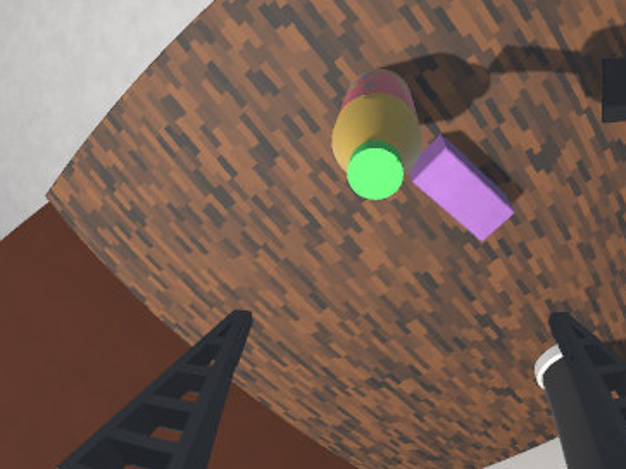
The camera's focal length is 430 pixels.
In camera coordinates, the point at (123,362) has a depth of 23.1 inches.
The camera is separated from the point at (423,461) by 26.4 inches.
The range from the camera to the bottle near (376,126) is 9.4 inches.
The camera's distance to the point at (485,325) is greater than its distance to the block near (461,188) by 5.1 inches.
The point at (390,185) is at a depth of 8.9 inches.
